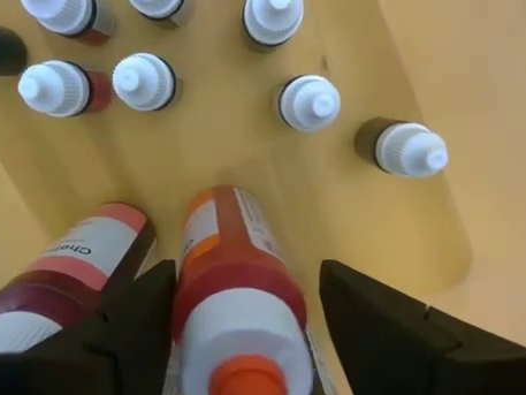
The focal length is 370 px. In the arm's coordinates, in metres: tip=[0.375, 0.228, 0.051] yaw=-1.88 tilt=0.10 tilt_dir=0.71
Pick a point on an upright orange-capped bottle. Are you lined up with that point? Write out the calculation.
Upright orange-capped bottle: pixel (235, 276)
Going straight down, the gripper lands at: (248, 272)
Gap right in the image ≈ -0.004 m
Gap up in the image ≈ 0.011 m
Image right, in the arm's axes = (cos(yaw), sin(yaw)) = (cos(-1.88), sin(-1.88)) = (-0.304, -0.953)
Image up, in the arm's axes = (-sin(yaw), cos(yaw)) = (0.953, -0.304)
Move = gap right · image right + gap up · image up = -0.004 · (-0.304, -0.953) + 0.011 · (0.953, -0.304) = (0.012, 0.000) m
New position = tip + move = (0.375, 0.228) + (0.012, 0.000) = (0.387, 0.228) m
Distance to move = √(0.012² + 0.000²) = 0.012 m
Lined up (within 0.02 m)? 0.012 < 0.02, so yes
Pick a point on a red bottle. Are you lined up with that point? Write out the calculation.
Red bottle: pixel (63, 276)
Going straight down, the gripper lands at: (248, 272)
Gap right in the image ≈ -0.052 m
Gap up in the image ≈ 0.001 m
Image right, in the arm's axes = (cos(yaw), sin(yaw)) = (cos(-1.88), sin(-1.88)) = (-0.304, -0.953)
Image up, in the arm's axes = (-sin(yaw), cos(yaw)) = (0.953, -0.304)
Move = gap right · image right + gap up · image up = -0.052 · (-0.304, -0.953) + 0.001 · (0.953, -0.304) = (0.017, 0.049) m
New position = tip + move = (0.375, 0.228) + (0.017, 0.049) = (0.392, 0.277) m
Distance to move = √(0.017² + 0.049²) = 0.052 m
Lined up (within 0.02 m)? 0.052 ≥ 0.02, so no
